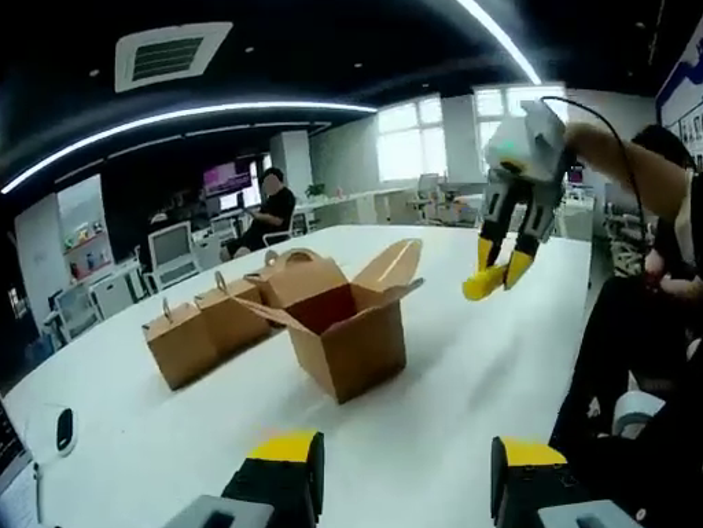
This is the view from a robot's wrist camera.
**For pixel (x=585, y=117) and the opened paper box at pixel (x=348, y=326), which is farther from the camera?**
pixel (x=585, y=117)

**Who's farther from the camera here, pixel (x=234, y=131) or pixel (x=343, y=447)?**
pixel (x=234, y=131)

**How far does pixel (x=242, y=201) lie from the point of view of this shot (cm)? Number only.**
328

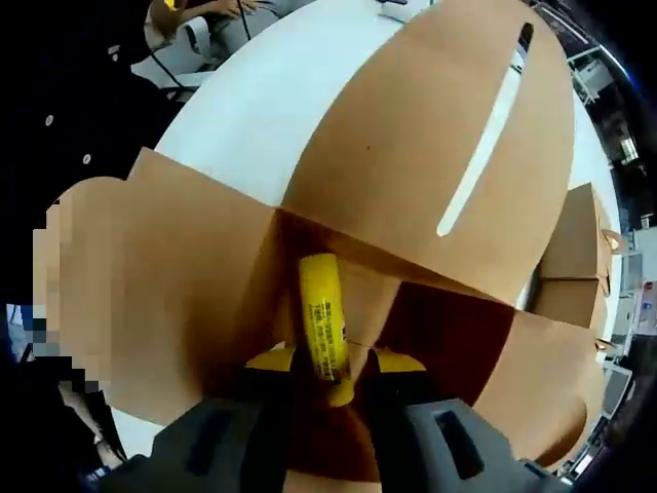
**For the yellow tube at pixel (x=322, y=320) and pixel (x=298, y=63), which is farther from the camera?**
pixel (x=298, y=63)

**Who's farther from the camera here, pixel (x=288, y=302) or pixel (x=227, y=85)?**
pixel (x=227, y=85)

**How far does pixel (x=265, y=355) lie from the point of view of this shot (cm)? Number only.**
9

